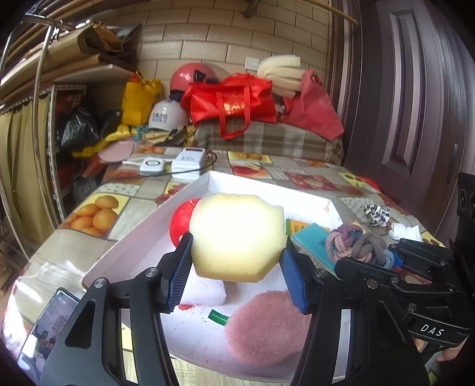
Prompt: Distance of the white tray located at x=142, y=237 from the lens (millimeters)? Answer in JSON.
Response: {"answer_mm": 188}

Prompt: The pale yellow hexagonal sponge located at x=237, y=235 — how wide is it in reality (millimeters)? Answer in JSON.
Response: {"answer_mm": 58}

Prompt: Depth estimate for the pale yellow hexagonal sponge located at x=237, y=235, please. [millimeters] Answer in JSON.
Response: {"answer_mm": 106}

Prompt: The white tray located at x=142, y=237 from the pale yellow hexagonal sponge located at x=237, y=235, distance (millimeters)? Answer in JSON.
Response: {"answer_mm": 139}

